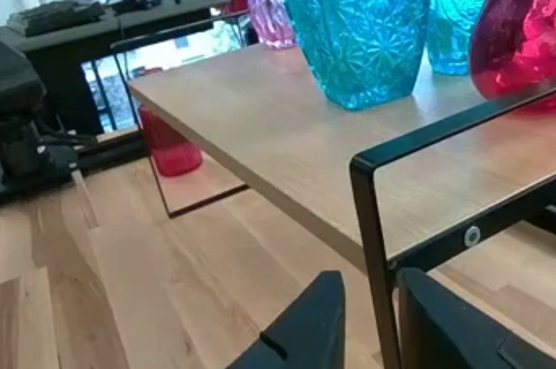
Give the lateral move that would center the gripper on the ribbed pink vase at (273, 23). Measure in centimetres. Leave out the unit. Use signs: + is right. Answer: -5.6
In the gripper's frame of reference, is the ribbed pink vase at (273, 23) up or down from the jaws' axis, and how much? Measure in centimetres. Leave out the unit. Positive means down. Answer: -3.9
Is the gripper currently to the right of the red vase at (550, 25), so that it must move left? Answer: no
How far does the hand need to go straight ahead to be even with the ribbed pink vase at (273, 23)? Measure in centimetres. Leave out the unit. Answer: 40.6
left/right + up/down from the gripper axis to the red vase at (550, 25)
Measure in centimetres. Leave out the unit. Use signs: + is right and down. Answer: [8.8, -4.7]
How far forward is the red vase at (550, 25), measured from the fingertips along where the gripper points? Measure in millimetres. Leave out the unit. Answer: 144
